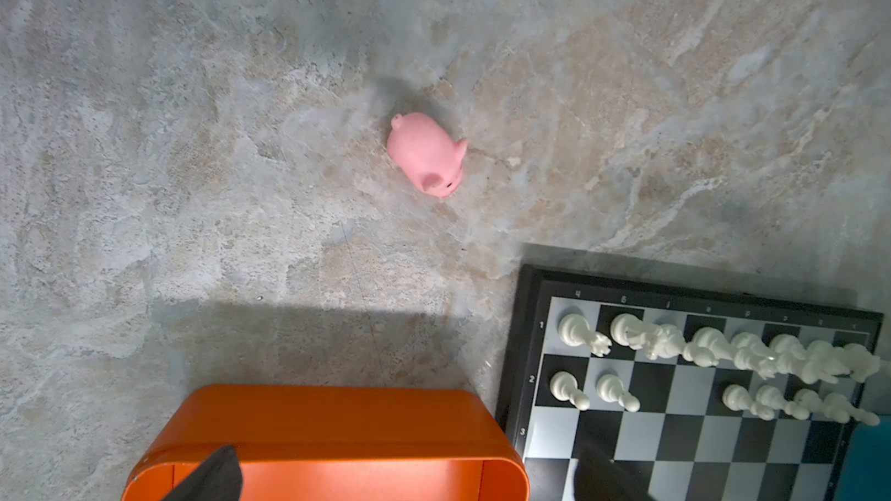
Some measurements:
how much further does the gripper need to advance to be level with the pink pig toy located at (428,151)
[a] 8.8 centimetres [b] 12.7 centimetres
[b] 12.7 centimetres

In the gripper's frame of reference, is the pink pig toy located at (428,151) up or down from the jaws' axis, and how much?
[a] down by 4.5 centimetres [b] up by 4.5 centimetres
[b] up by 4.5 centimetres

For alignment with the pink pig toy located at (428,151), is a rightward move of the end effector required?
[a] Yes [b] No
[a] Yes

